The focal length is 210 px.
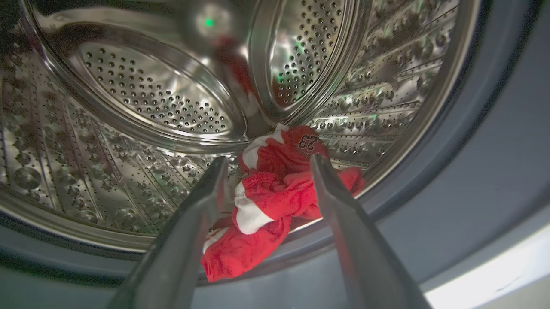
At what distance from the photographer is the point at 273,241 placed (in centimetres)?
20.9

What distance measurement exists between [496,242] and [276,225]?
16.1 centimetres

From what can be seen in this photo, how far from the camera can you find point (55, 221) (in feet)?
0.489

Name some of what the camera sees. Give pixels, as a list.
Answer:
- steel drum (150,94)
- red clothes (275,193)

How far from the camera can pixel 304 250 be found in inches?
8.51

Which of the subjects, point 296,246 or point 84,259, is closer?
point 84,259

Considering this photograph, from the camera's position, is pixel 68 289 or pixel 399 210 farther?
pixel 399 210

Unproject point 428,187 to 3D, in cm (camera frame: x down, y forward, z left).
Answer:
(3.0, 16.4, -12.2)

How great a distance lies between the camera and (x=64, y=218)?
15.7 centimetres

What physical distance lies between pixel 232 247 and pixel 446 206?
7.18 inches

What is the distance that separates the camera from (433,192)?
160 mm

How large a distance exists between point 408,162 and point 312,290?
5.62 inches

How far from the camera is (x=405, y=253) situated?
0.164 meters

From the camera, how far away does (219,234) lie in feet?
0.689

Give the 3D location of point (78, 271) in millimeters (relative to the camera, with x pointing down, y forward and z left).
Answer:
(87, 143, 138)

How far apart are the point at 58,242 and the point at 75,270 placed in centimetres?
2.3

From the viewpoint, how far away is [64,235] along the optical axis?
0.149 meters

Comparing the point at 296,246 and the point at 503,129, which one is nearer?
the point at 503,129
